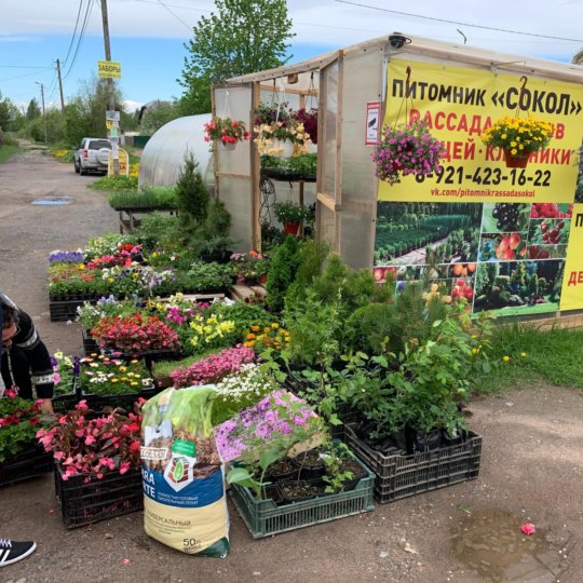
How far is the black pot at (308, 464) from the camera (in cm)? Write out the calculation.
Opposite edges: (310, 450), (310, 479)
Real size ≈ 17.5 cm
Size in pixels = 479 - 450 = 29 px
Focal length ≈ 600 px
Depth = focal length * real size / size in pixels = 600 * 17.5 / 29 = 362.1 cm
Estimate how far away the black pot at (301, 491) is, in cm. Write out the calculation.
Opposite edges: (275, 496), (323, 490)
Real size ≈ 28.4 cm
Size in pixels = sqrt((323 - 275)^2 + (496 - 490)^2) = 48 px
Depth = focal length * real size / size in pixels = 600 * 28.4 / 48 = 355.0 cm
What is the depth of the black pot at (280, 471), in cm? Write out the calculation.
Opposite edges: (266, 473), (299, 468)
Real size ≈ 19.7 cm
Size in pixels = sqrt((299 - 266)^2 + (473 - 468)^2) = 33 px
Depth = focal length * real size / size in pixels = 600 * 19.7 / 33 = 358.2 cm
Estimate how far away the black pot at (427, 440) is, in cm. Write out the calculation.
Opposite edges: (411, 441), (441, 441)
Real size ≈ 19.0 cm
Size in pixels = 441 - 411 = 30 px
Depth = focal length * real size / size in pixels = 600 * 19.0 / 30 = 380.0 cm
